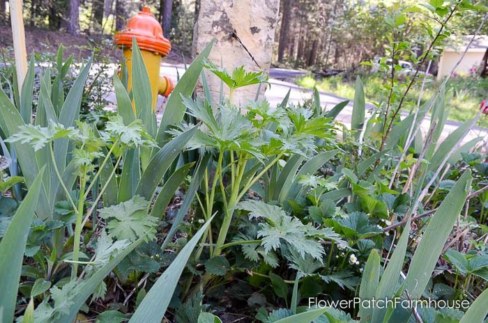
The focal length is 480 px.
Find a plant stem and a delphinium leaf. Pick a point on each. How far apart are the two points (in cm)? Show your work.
Plant stem: pixel (78, 227), depth: about 103.6 cm
Delphinium leaf: pixel (130, 220), depth: about 107.1 cm
Gap across the image: about 10.3 cm
Depth gap = 107.1 - 103.6 = 3.5 cm
Total distance = sqrt(gap across the image^2 + depth gap^2) = sqrt(10.3^2 + 3.5^2) = 10.9 cm
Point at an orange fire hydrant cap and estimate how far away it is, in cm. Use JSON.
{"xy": [144, 33], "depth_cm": 207.3}
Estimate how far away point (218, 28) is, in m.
1.810
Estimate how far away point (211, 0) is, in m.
1.801
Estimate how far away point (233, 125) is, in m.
1.123
